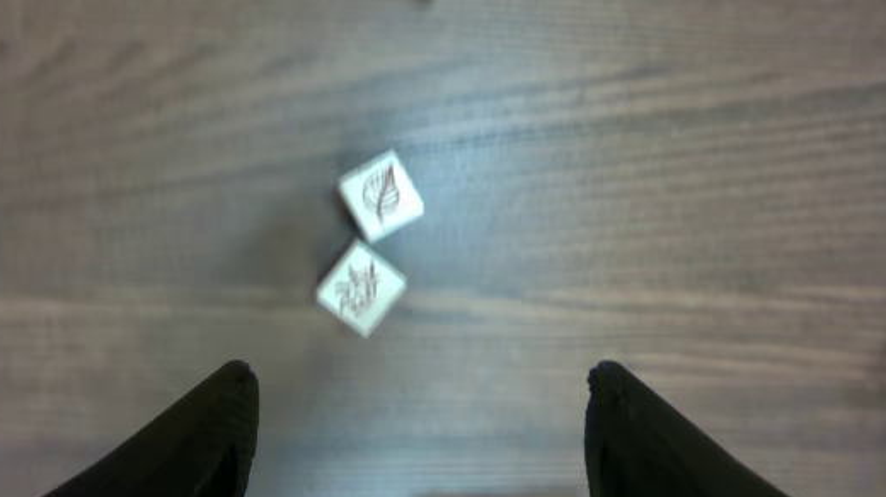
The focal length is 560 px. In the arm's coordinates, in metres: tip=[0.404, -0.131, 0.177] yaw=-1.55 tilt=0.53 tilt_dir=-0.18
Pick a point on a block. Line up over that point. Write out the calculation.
Block: pixel (362, 290)
Going straight down, the gripper lands at: (372, 292)
Gap right in the picture ~ -0.005 m
Gap up in the picture ~ 0.001 m
Picture right, in the arm's axes = (cos(yaw), sin(yaw)) = (cos(-1.55), sin(-1.55)) = (0.021, -1.000)
Picture up, in the arm's axes = (-sin(yaw), cos(yaw)) = (1.000, 0.021)
Move = gap right * picture right + gap up * picture up = -0.005 * (0.021, -1.000) + 0.001 * (1.000, 0.021) = (0.001, 0.005) m
New position = tip + move = (0.404, -0.131) + (0.001, 0.005) = (0.405, -0.126) m
Length of the move = sqrt(0.001**2 + 0.005**2) = 0.005 m
Already lined up (within 0.02 m)? 0.005 < 0.02, so yes
